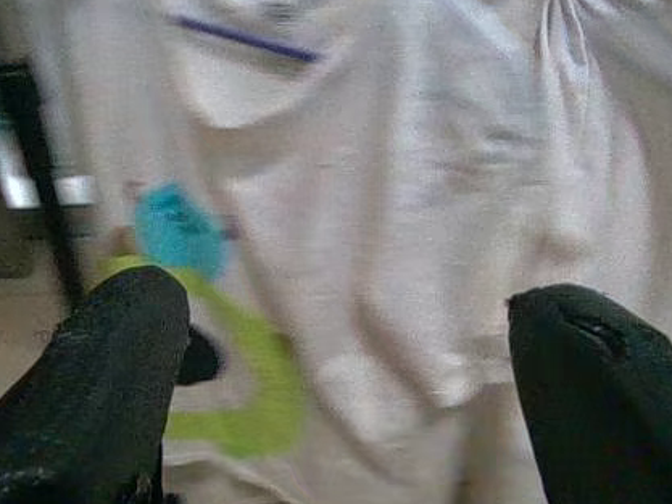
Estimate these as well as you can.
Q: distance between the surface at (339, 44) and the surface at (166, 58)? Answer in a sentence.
The vector from the surface at (339, 44) to the surface at (166, 58) has a length of 12 centimeters.

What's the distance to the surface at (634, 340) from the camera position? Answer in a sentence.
The distance from the camera to the surface at (634, 340) is 8 centimeters.

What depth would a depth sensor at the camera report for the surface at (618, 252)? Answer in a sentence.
The distance from the camera to the surface at (618, 252) comes out to 43 centimeters.

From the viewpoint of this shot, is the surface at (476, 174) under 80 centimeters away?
yep

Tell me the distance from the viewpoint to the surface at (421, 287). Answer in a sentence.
Seen from the camera, the surface at (421, 287) lies at a depth of 38 centimeters.

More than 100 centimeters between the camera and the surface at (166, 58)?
nope

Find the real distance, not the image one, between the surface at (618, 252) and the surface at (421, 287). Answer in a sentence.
The actual distance between the surface at (618, 252) and the surface at (421, 287) is close to 14 centimeters.

